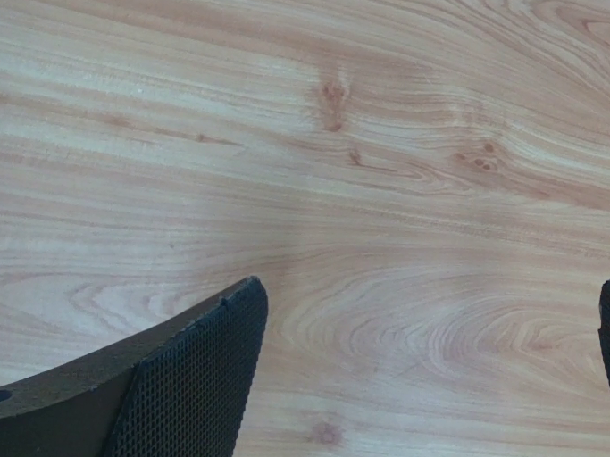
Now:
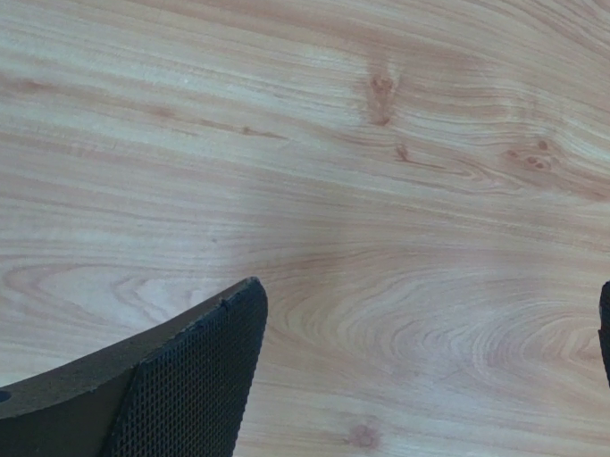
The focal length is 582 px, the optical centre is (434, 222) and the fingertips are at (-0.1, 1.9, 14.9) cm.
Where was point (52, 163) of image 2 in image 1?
[2, 173]
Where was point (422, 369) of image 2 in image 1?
[381, 365]
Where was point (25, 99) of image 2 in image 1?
out of view
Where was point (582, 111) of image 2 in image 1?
[525, 115]
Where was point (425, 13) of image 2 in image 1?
[373, 24]
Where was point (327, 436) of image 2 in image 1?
[289, 434]
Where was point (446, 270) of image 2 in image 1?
[401, 268]
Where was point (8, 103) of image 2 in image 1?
out of view
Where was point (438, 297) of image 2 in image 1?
[394, 295]
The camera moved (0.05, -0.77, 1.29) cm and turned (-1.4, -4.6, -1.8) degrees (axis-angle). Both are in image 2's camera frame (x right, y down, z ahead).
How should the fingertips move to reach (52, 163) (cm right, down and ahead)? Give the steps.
Same point in image 1: (2, 173)
Lens distortion: small
With the camera's turn undone = (2, 173) rotated by (1.4, 4.6, 1.8) degrees = (71, 149)
Disparity in x = 71 − 52 = 19 px
Pixels from centre = 71 − 434 = -363 px
Depth = (focal length × move right − pixels from centre × move ahead) ÷ disparity = (582 × 0.05 − (-363) × 1.29) ÷ 19 = (29.1 − (-468.27)) ÷ 19 = 497.37 ÷ 19 = 26.2 cm
Right of the camera ≈ -17.4 cm
Down from the camera ≈ -2.7 cm
From the fingertips = (right, down, depth) − fingertips = (-17.4, -2.7, 26.2) − (-0.1, 1.9, 14.9) = (-17.3, -4.6, 11.3) cm
Would the fingertips close on that exact spot? no
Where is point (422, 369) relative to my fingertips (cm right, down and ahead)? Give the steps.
Same point in image 1: (381, 365)
Lens distortion: small
With the camera's turn undone = (381, 365) rotated by (1.4, 4.6, 1.8) degrees = (424, 348)
Disparity in y = 348 − 369 = -21 px
Pixels from centre = 348 − 222 = 126 px
Depth = (focal length × move down − pixels from centre × move ahead) ÷ disparity = (582 × (-0.77) − 126 × 1.29) ÷ (-21) = (-448.14 − 162.54) ÷ (-21) = -610.68 ÷ (-21) = 29.1 cm
Right of the camera = (x − centre x) × depth ÷ focal length = (422 − 434) × 29.1 ÷ 582 = -0.6 cm
Down from the camera = (y − centre y) × depth ÷ focal length = (369 − 222) × 29.1 ÷ 582 = 7.3 cm
From the fingertips = (right, down, depth) − fingertips = (-0.6, 7.3, 29.1) − (-0.1, 1.9, 14.9) = (-0.5, 5.4, 14.2) cm
Would the fingertips close on that exact spot? no
